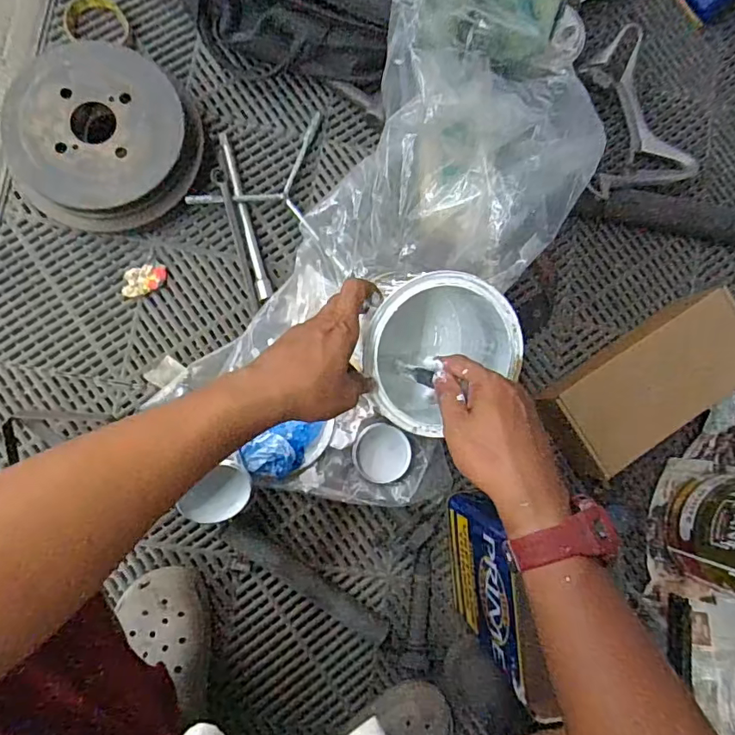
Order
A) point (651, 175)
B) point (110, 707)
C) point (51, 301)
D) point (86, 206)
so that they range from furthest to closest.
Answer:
point (651, 175)
point (51, 301)
point (86, 206)
point (110, 707)

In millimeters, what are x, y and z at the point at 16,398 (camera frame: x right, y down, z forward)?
(-455, 40, 655)

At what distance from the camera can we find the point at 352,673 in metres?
0.658

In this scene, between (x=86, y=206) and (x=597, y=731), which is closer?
(x=597, y=731)

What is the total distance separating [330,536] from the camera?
68.3cm

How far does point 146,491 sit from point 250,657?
477mm

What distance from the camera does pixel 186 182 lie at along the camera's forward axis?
672mm

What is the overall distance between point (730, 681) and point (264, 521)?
0.672m

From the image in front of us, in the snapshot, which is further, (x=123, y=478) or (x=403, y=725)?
(x=403, y=725)

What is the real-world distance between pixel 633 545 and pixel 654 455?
0.132 m

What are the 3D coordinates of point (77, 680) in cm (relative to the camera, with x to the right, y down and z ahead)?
(-20.1, 21.6, 34.9)

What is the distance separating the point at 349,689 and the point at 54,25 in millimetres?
968

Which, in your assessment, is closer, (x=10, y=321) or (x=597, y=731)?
(x=597, y=731)

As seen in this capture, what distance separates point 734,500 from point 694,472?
0.351 ft

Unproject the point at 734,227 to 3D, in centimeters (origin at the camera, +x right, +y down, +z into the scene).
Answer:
(56.4, -21.5, 77.6)

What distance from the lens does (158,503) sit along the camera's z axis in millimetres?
297

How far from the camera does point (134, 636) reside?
60.4 centimetres

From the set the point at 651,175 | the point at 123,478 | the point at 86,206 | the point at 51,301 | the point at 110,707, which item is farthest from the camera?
the point at 651,175

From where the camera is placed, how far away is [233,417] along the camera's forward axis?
335 mm

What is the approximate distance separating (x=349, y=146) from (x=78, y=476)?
0.618 m

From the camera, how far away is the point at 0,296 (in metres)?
0.661

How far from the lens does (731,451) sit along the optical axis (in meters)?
0.730

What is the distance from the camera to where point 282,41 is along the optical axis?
690 millimetres
